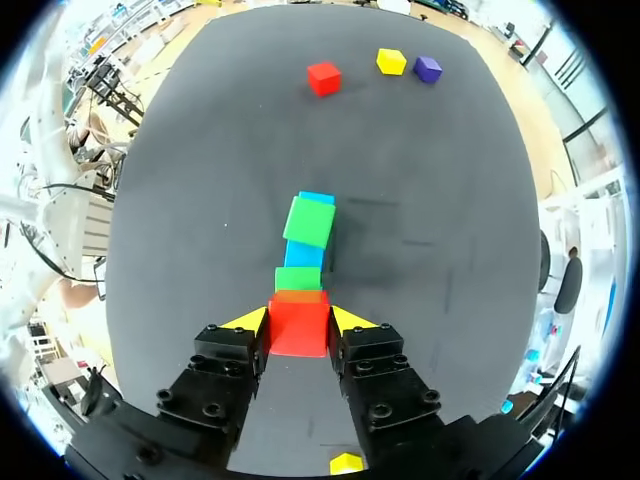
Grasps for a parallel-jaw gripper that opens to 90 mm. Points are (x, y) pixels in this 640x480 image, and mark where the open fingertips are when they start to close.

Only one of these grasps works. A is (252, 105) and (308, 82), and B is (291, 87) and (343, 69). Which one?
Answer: B

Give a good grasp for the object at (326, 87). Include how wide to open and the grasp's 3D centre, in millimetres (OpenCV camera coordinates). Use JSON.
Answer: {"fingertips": [[304, 89], [342, 78]], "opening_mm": 53, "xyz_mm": [23, -186, 214]}

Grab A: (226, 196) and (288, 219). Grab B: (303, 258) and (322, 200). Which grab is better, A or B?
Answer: B

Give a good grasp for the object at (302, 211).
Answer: [[281, 220], [343, 236]]

